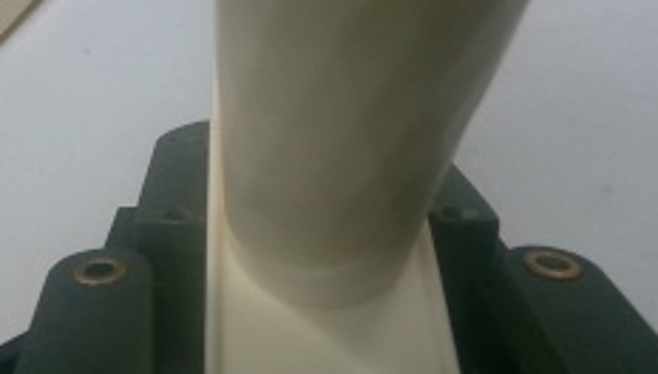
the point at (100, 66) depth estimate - 28.7 cm
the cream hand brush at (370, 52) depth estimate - 5.2 cm
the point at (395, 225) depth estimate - 7.3 cm
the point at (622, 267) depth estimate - 15.5 cm
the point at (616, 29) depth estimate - 19.1 cm
